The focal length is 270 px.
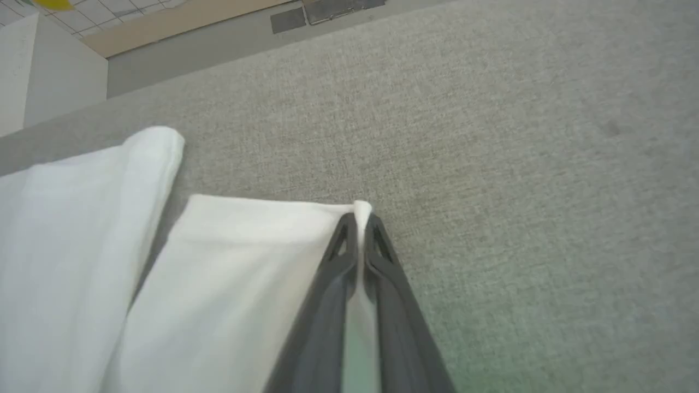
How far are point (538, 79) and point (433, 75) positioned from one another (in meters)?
0.043

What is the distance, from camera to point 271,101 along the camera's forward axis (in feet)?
0.401

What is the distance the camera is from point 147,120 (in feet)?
0.428

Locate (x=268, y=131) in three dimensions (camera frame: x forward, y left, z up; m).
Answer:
(0.118, 0.036, 0.029)

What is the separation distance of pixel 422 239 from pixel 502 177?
0.037 m

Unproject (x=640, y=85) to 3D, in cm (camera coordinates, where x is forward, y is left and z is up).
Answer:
(10.4, -12.1, 4.6)

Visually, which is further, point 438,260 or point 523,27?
point 523,27

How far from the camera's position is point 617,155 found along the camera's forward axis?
9.6 centimetres

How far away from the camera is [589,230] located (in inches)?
3.49

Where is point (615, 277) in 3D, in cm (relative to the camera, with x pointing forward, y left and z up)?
(8.6, -9.0, -2.8)

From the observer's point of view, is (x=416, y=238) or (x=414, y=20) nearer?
(x=416, y=238)

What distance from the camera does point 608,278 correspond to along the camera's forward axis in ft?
0.283

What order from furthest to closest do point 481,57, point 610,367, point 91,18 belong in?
point 91,18 → point 481,57 → point 610,367

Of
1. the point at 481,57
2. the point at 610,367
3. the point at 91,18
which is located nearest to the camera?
the point at 610,367

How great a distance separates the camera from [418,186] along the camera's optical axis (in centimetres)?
10.1

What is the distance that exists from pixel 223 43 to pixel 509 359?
0.705 m

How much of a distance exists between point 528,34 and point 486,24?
0.062 feet

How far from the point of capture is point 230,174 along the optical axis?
114 millimetres

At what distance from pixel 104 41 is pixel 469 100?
31.55 inches

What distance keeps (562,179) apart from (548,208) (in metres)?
0.013

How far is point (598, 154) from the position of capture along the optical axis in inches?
3.78

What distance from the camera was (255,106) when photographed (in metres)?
0.123
